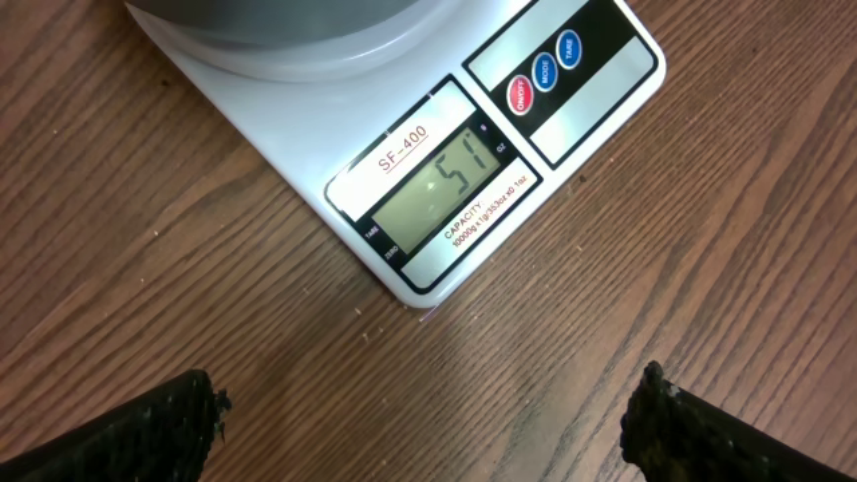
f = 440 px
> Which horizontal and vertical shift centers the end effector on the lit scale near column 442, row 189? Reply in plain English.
It needs 0.005 m right and 0.017 m up.
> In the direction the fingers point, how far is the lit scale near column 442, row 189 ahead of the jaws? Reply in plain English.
0.087 m.
